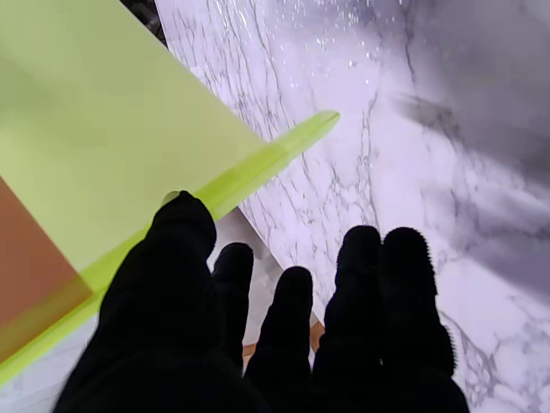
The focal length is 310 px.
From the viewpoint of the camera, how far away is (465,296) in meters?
0.196

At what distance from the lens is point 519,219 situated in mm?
149

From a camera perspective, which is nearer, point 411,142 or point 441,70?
point 441,70

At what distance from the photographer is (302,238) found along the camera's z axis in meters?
0.419

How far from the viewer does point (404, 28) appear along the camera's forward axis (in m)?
0.169

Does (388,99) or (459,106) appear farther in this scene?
(388,99)

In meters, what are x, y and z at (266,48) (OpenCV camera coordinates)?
(-0.009, -0.156, 0.316)

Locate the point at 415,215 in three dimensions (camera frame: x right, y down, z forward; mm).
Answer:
(93, 7, 211)

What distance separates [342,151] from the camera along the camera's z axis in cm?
25.9

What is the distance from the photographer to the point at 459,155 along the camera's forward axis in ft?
0.545

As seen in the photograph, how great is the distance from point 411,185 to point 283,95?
170mm

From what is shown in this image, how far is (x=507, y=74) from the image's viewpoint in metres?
0.133

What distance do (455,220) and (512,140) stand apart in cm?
5.6

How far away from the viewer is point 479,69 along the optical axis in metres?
0.143

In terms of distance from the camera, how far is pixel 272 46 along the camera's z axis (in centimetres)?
30.3

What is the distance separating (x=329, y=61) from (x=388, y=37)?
6.0 cm

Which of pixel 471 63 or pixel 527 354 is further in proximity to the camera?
pixel 527 354

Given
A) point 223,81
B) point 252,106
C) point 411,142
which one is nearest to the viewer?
point 411,142

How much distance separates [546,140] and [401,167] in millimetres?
83

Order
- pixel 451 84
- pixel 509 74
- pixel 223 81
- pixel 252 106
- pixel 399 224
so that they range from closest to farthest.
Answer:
pixel 509 74
pixel 451 84
pixel 399 224
pixel 252 106
pixel 223 81

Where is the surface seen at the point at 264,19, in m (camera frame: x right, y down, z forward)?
(-0.010, -0.173, 0.297)

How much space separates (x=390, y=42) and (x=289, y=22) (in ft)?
0.373

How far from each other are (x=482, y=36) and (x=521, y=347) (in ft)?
0.526
